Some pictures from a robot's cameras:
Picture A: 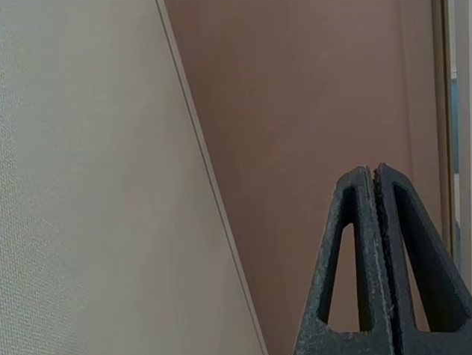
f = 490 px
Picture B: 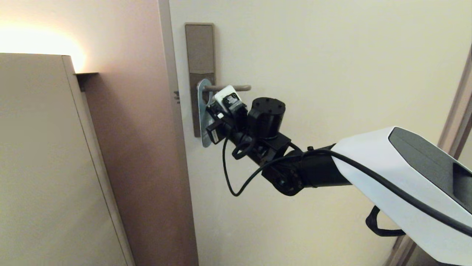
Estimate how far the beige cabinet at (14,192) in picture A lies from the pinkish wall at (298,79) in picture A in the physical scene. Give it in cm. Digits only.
39.7
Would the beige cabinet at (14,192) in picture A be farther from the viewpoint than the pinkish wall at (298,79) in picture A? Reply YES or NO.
NO.
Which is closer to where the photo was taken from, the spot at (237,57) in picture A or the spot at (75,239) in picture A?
spot at (75,239) in picture A
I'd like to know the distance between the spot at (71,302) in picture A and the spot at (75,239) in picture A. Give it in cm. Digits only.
3.5
